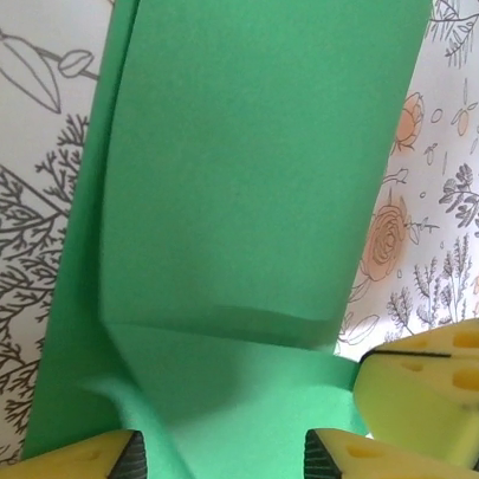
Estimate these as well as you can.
Ignoring sideways offset, the floppy bright green paper sheet at pixel 245,112 is ahead of the fingertips along the tool axis by 3 cm.
In the tool frame, the up-or-down offset from the tool line to the floppy bright green paper sheet at pixel 245,112 is 6 cm up.
